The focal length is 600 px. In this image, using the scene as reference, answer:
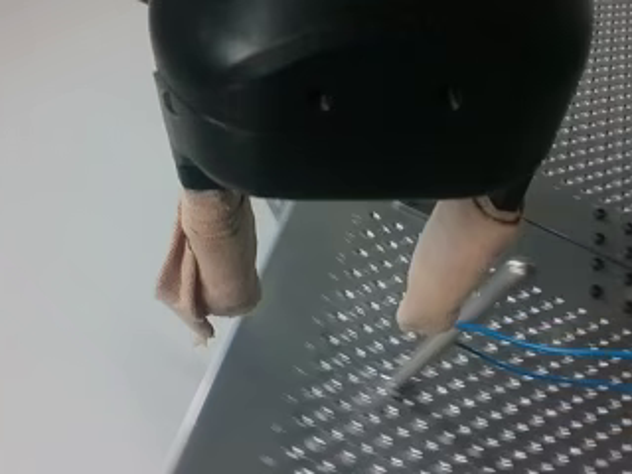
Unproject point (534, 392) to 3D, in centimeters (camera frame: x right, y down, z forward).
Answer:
(15.6, 11.1, 43.0)

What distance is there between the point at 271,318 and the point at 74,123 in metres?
0.215

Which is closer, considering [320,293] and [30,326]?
[30,326]

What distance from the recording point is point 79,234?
0.399 m

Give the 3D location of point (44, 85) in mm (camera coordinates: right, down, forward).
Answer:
(-211, -117, 467)

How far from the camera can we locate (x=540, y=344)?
45.3 centimetres

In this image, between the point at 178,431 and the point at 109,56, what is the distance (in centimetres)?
32.8

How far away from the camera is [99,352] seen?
0.357 m

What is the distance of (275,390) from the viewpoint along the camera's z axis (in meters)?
0.375

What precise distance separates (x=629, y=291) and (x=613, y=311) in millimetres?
32

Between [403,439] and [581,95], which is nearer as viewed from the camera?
[403,439]

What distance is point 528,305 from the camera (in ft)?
1.551

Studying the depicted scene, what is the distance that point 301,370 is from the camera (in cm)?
38.7

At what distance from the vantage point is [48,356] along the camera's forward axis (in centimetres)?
34.7

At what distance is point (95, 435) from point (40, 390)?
0.135 ft

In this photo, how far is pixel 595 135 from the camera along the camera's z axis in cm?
62.4

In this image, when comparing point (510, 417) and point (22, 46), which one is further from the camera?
point (22, 46)

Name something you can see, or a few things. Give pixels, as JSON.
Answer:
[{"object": "thin metal post", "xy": [459, 326]}]
